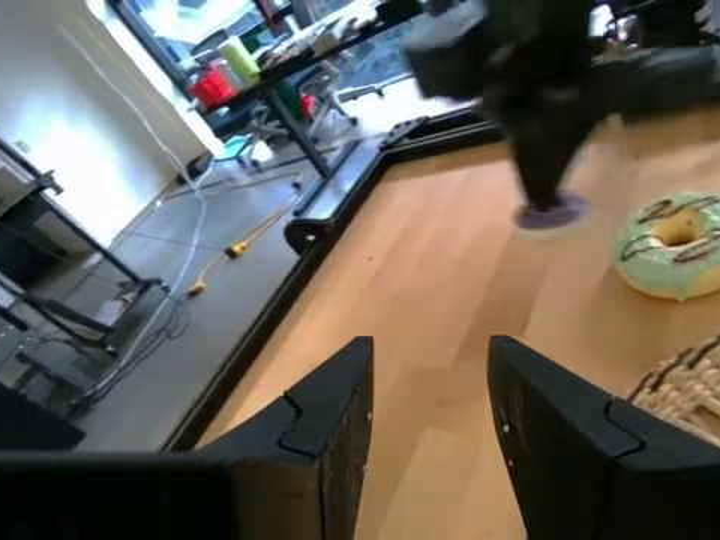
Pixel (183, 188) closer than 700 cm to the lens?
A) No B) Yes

B

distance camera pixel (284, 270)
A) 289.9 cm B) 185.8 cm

A

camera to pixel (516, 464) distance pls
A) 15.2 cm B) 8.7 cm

B

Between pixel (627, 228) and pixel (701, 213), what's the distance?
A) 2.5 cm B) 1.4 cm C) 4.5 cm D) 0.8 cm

C

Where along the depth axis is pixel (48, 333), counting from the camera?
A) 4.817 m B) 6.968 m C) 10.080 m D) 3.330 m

D

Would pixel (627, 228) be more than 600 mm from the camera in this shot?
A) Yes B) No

B

